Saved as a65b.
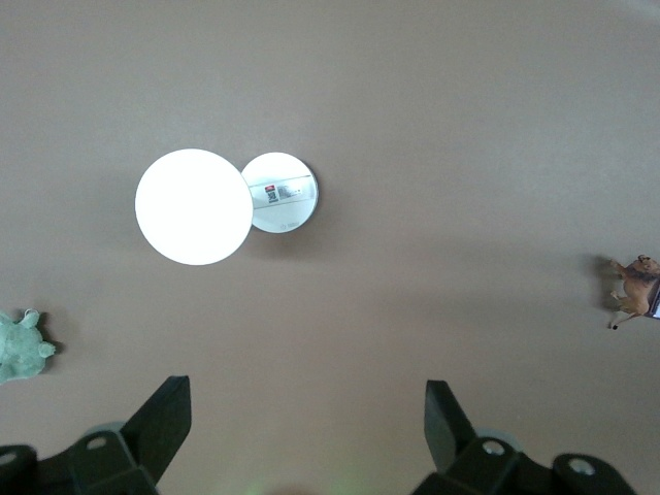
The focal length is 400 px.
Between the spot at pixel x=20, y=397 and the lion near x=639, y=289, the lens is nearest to the lion near x=639, y=289.
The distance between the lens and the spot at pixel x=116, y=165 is 619 millimeters.
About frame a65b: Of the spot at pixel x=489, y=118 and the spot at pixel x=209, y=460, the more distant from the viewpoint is the spot at pixel x=209, y=460.
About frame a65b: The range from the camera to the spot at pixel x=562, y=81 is 579 millimeters.
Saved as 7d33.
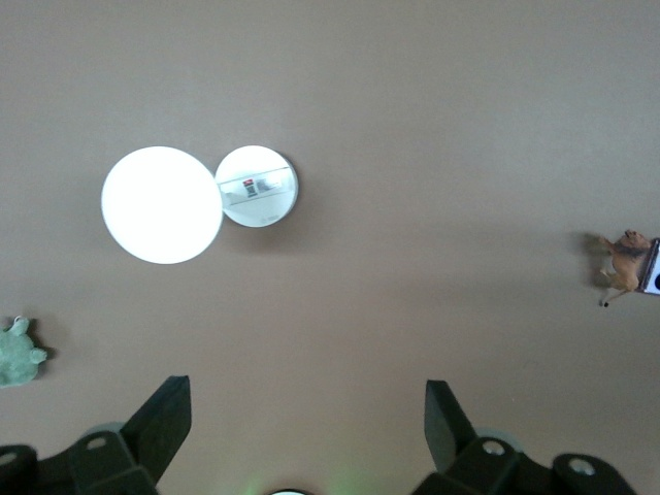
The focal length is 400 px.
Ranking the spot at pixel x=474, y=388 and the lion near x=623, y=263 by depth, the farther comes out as the spot at pixel x=474, y=388.
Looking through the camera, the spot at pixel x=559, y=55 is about 563 millimeters away.
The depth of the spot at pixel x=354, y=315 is 641 millimeters.
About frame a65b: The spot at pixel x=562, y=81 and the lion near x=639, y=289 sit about 320 millimeters from each other.
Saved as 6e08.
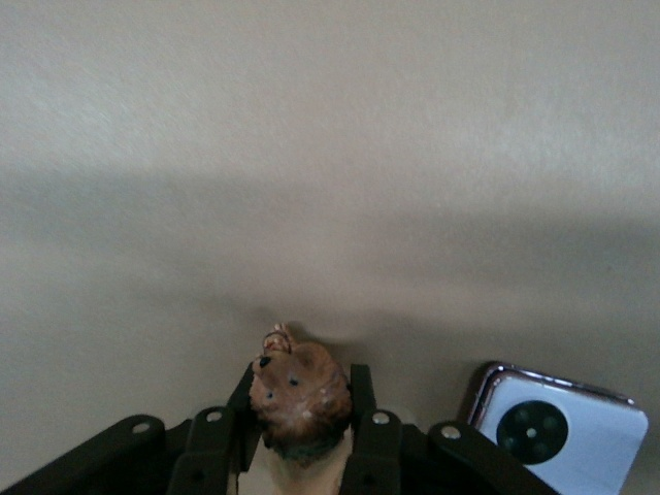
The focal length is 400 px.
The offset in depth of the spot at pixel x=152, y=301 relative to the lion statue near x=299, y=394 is 65 millimeters.
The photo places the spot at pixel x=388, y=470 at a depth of 89 millimeters.
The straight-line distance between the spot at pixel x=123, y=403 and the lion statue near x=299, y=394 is 122 millimeters.
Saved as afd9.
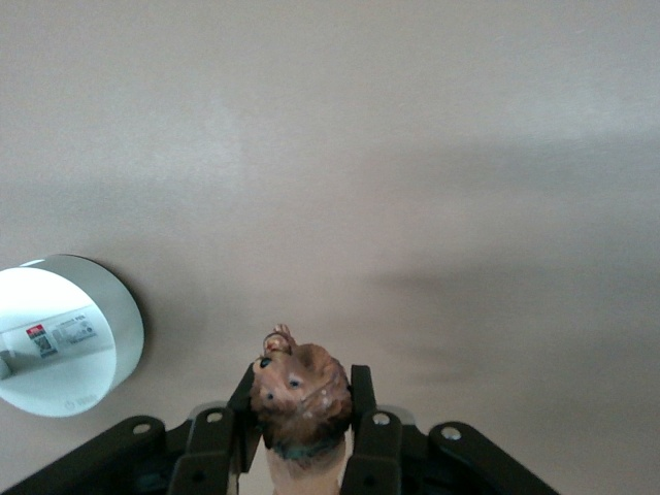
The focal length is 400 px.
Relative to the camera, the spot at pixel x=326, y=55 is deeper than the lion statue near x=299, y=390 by 141 millimeters.
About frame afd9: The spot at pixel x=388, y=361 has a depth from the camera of 301 millimeters.
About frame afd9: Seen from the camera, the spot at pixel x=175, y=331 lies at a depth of 310 millimeters.
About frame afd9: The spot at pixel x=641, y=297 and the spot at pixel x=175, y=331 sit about 340 millimeters from each other.
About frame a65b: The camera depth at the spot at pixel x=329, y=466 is 687 millimeters.
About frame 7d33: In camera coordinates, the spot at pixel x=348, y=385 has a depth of 663 millimeters.
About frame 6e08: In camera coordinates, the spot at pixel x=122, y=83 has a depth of 169 millimeters.
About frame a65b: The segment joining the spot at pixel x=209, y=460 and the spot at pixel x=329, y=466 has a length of 209 millimeters.
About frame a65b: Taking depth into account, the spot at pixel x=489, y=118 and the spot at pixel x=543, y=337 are 357 millimeters apart.
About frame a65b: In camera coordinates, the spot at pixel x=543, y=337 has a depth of 639 millimeters.
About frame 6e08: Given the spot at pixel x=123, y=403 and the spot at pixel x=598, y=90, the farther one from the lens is the spot at pixel x=123, y=403.
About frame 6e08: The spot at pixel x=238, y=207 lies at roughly 177 millimeters from the camera.
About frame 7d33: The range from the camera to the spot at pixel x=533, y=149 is 587 millimeters.
